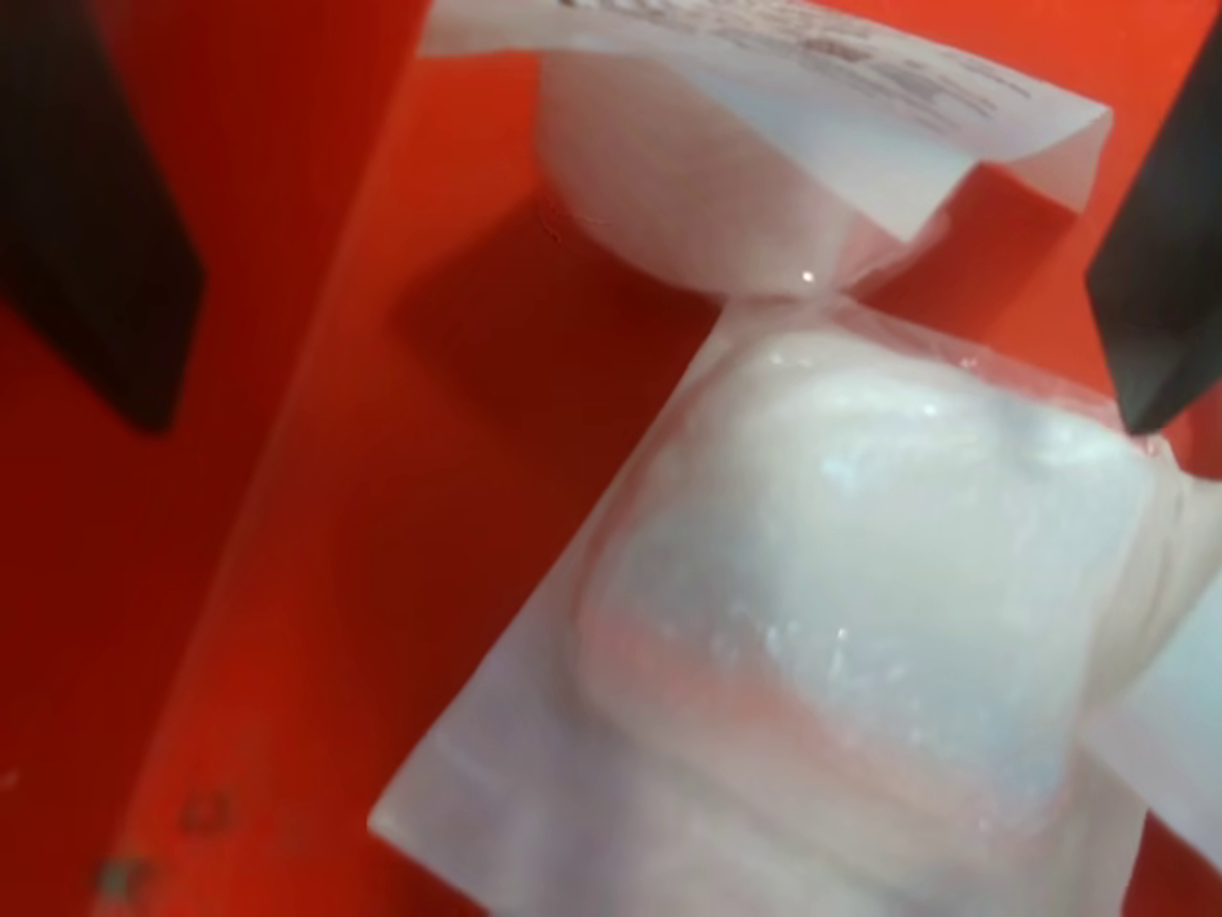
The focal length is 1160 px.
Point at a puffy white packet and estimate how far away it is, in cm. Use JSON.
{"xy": [753, 148], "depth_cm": 12.3}
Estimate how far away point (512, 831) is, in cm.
12.3
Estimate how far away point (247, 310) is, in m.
0.148
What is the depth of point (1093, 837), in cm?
10.9
